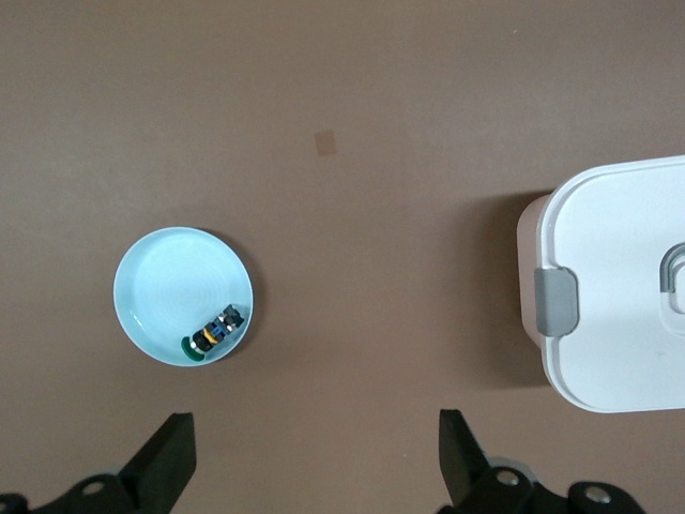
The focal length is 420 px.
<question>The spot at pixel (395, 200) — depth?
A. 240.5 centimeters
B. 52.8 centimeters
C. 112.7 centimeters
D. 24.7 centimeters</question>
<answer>B. 52.8 centimeters</answer>
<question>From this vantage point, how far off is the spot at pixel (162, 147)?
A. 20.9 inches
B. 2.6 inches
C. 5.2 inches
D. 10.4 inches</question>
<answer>A. 20.9 inches</answer>
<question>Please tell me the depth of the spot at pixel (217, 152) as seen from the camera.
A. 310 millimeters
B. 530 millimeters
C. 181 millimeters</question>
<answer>B. 530 millimeters</answer>
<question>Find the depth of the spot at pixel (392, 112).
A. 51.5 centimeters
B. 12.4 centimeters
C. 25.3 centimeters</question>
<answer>A. 51.5 centimeters</answer>
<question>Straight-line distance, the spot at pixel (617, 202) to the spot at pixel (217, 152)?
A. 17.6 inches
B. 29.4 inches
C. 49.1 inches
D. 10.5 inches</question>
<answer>A. 17.6 inches</answer>
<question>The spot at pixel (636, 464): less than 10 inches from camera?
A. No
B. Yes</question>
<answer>A. No</answer>
